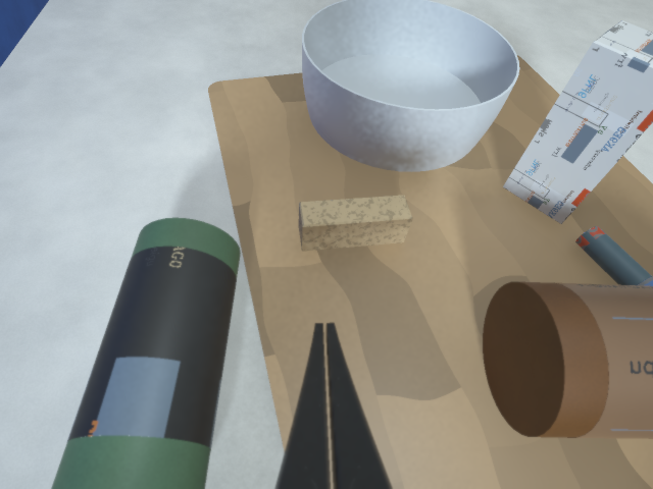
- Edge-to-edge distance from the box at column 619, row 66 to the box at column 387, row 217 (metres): 0.080
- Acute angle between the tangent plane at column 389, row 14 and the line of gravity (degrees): 2
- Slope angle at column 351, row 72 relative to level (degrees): 0
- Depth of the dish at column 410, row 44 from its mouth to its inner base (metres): 0.042
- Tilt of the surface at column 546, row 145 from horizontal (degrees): 90
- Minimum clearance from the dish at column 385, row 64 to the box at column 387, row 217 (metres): 0.038
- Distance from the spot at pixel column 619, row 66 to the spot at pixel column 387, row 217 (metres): 0.123
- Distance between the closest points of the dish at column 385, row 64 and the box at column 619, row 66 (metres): 0.028
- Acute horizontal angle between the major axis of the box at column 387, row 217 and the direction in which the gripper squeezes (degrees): 7
